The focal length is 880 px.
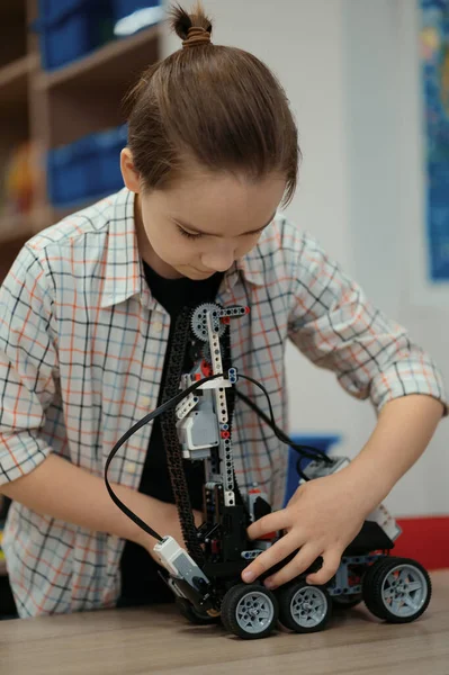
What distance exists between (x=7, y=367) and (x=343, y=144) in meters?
1.42

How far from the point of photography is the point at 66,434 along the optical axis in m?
1.13

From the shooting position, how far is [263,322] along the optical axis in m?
1.15

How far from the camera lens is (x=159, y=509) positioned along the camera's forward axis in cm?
103

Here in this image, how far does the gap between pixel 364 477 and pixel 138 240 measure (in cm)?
41

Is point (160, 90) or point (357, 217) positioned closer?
point (160, 90)

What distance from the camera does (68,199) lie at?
112 inches

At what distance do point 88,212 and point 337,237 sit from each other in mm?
1197

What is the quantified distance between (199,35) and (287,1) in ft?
4.79

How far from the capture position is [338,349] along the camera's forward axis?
116 centimetres

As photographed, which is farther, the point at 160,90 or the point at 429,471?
the point at 429,471

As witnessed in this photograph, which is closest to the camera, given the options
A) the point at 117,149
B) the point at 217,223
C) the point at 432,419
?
the point at 217,223

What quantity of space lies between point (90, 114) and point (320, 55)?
1071mm

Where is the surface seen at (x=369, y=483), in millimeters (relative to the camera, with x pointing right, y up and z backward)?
(163, -163, -987)

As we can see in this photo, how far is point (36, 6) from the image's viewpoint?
123 inches

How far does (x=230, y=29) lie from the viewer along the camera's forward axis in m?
2.30

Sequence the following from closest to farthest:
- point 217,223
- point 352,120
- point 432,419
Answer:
point 217,223 < point 432,419 < point 352,120

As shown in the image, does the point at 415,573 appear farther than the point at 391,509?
No

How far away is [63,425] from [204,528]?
0.94ft

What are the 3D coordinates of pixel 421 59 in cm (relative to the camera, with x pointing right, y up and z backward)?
(51, 71, -226)

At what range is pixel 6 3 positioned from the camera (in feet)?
11.6

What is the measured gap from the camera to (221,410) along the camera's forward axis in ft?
3.01

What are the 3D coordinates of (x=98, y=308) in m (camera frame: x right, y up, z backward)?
(-0.15, 0.04, -1.08)
